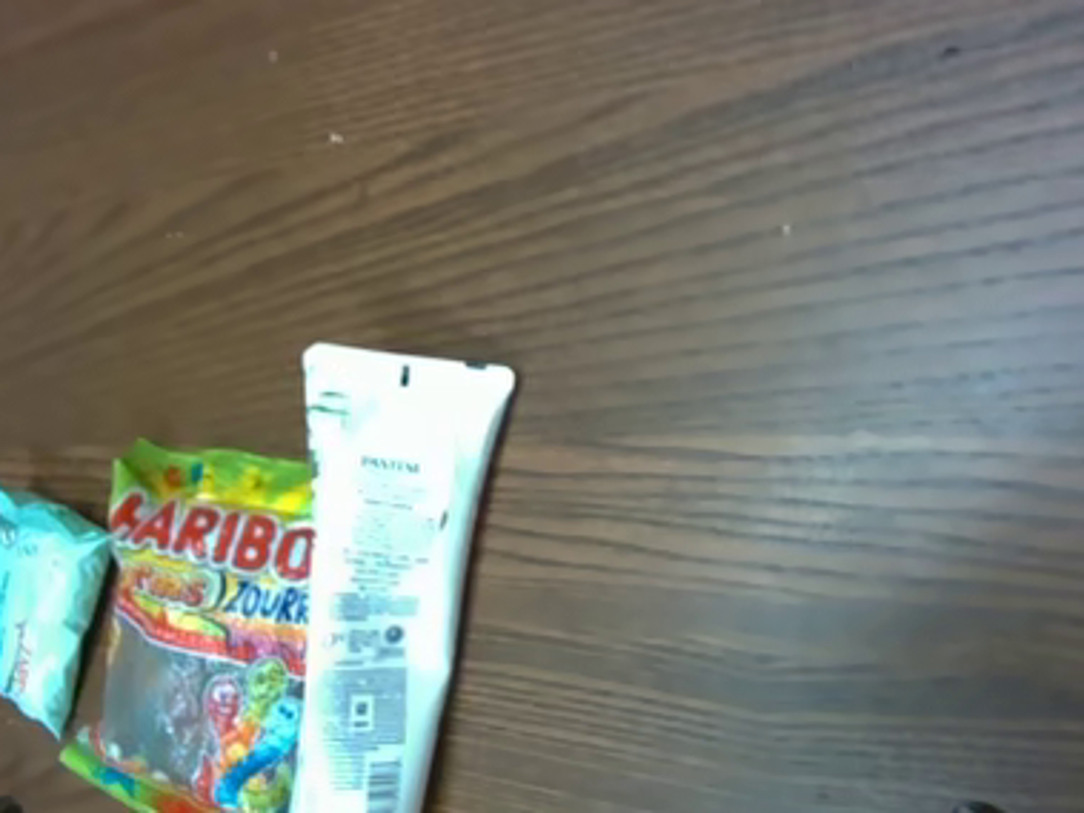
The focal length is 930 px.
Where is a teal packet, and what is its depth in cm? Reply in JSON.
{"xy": [41, 545], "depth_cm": 43.9}
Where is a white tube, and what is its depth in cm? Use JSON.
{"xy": [404, 413], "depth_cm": 34.1}
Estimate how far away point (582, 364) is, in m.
0.338
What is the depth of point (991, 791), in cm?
27.9
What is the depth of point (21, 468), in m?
0.495
